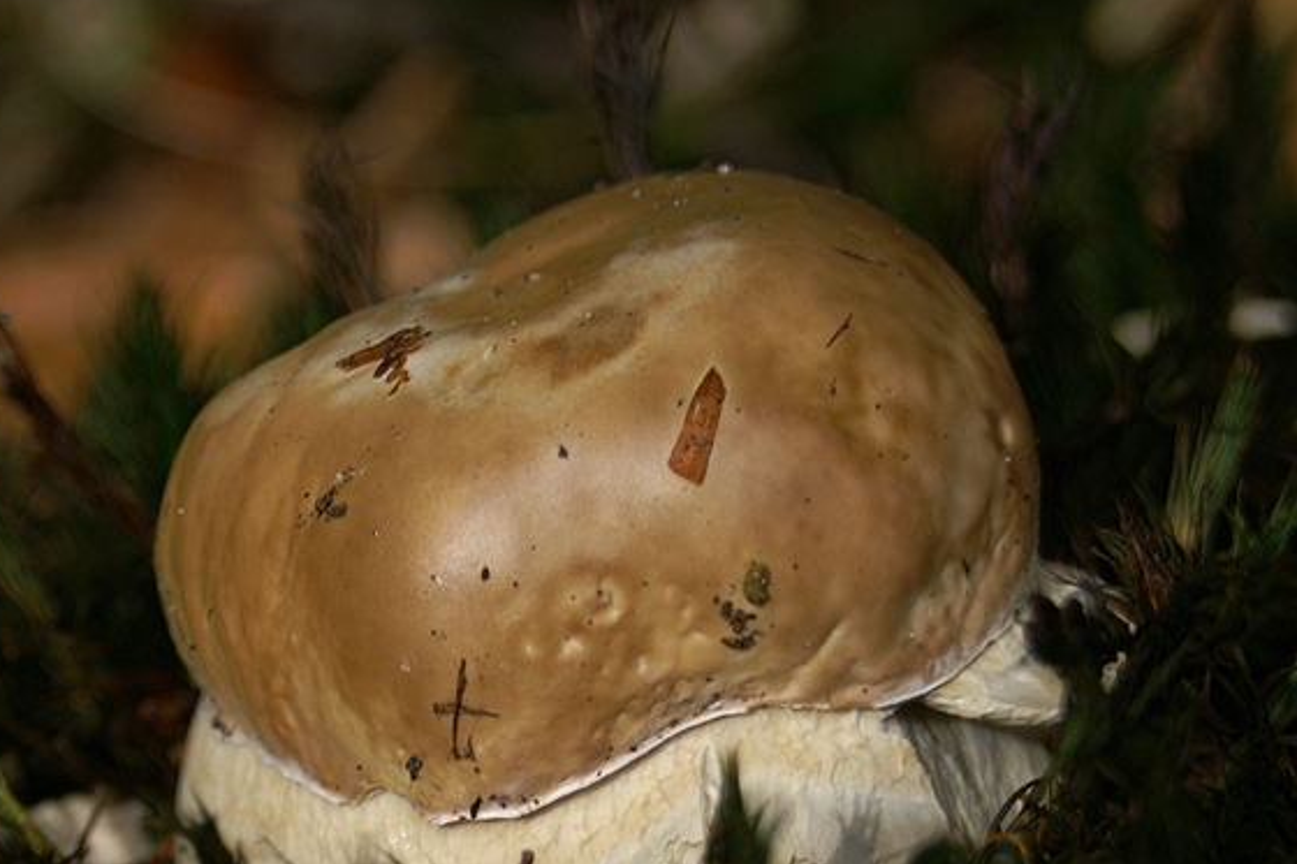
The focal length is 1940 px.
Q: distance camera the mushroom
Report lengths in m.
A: Close to 0.148 m.
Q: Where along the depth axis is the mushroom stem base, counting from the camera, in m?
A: 0.156 m or so.
